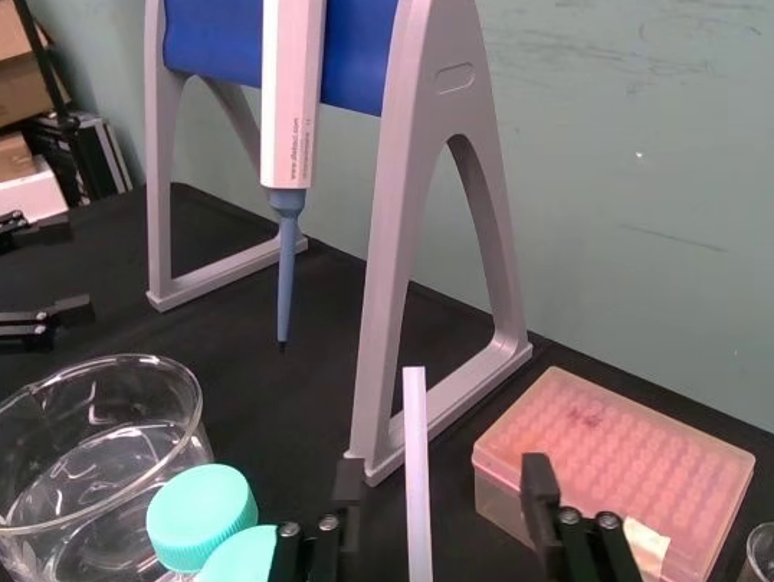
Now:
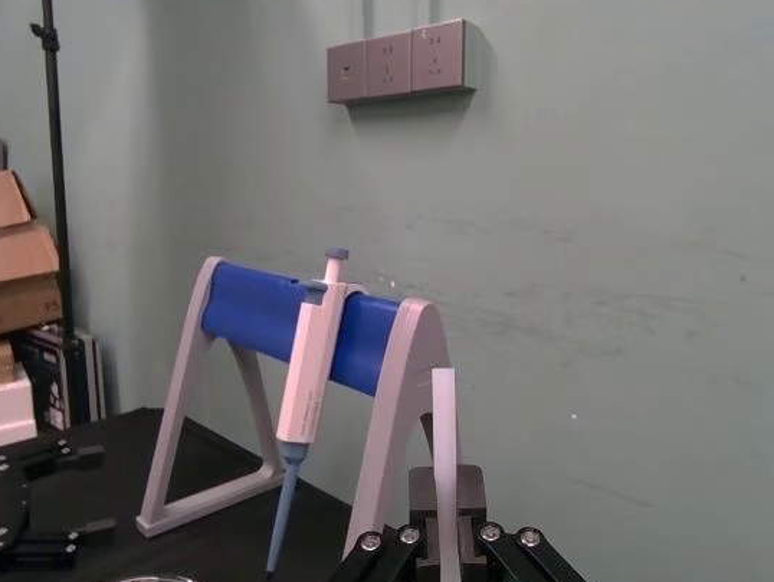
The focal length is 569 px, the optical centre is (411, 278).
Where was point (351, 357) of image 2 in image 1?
[347, 66]
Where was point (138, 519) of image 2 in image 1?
[148, 294]
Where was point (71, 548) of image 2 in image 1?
[40, 329]
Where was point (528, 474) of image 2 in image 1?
[581, 226]
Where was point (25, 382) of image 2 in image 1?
[48, 173]
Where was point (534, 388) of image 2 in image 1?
[591, 124]
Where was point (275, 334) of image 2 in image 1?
[248, 52]
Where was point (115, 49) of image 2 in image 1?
out of view
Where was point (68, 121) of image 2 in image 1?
out of view
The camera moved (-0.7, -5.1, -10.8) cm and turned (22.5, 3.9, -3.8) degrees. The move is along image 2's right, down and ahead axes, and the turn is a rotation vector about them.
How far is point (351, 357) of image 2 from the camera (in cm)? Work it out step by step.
Same point in image 1: (347, 66)
Lens distortion: small
With the camera's turn undone = (347, 66) rotated by (-22.5, -3.9, 3.8) degrees = (319, 293)
Disparity in y = 293 - 357 = -64 px
Pixels from centre = 293 - 278 = 15 px
Depth = (focal length · move down - pixels from centre · move ahead) / disparity = (569 · (-5.1) - 15 · (-10.8)) / (-64) = (-2901.9 - (-162)) / (-64) = -2739.9 / (-64) = 42.8 cm
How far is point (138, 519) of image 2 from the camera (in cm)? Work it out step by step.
Same point in image 1: (148, 294)
Lens distortion: small
With the camera's turn undone = (148, 294) rotated by (-22.5, -3.9, 3.8) degrees = (64, 515)
Disparity in x = 64 - 138 = -74 px
Pixels from centre = 64 - 411 = -347 px
Depth = (focal length · move right - pixels from centre · move ahead) / disparity = (569 · (-0.7) - (-347) · (-10.8)) / (-74) = (-398.3 - 3747.6) / (-74) = -4145.9 / (-74) = 56.0 cm
